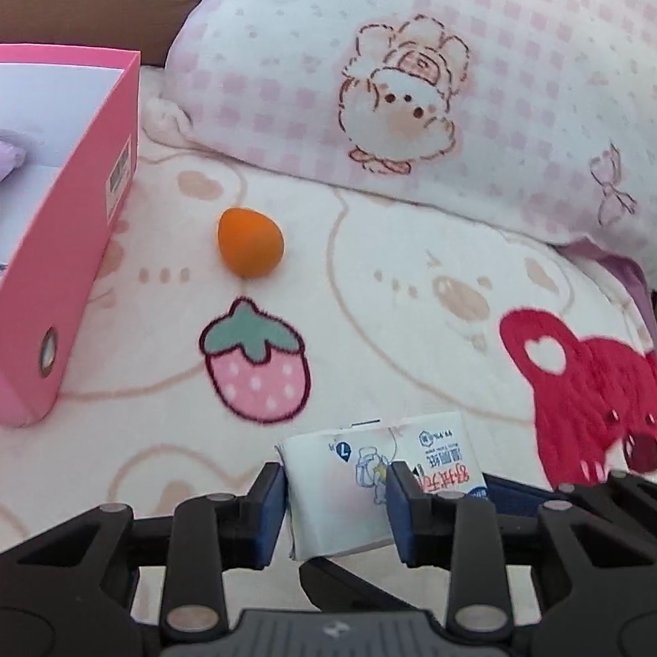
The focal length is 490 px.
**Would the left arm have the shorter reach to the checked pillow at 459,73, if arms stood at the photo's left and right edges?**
no

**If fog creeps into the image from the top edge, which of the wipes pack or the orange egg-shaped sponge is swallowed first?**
the orange egg-shaped sponge

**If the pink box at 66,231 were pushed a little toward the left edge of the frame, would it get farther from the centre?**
yes

